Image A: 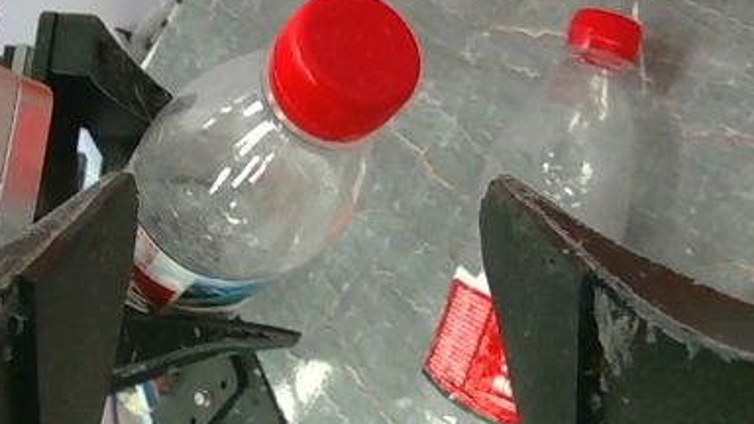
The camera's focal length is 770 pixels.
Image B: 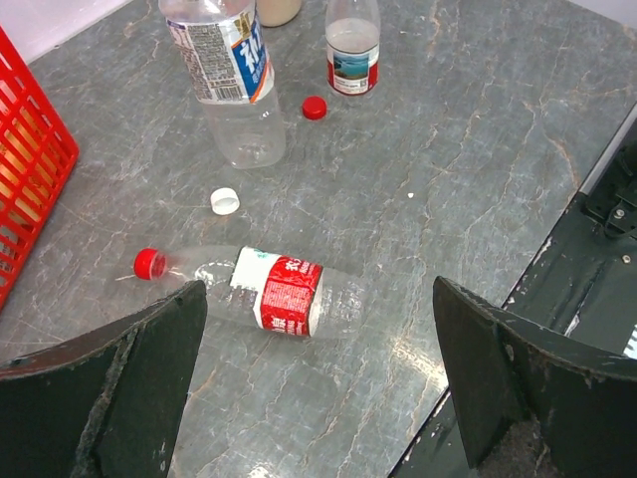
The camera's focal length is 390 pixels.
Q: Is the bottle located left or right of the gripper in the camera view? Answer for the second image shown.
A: Left
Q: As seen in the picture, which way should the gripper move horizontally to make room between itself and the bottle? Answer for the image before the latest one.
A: Right
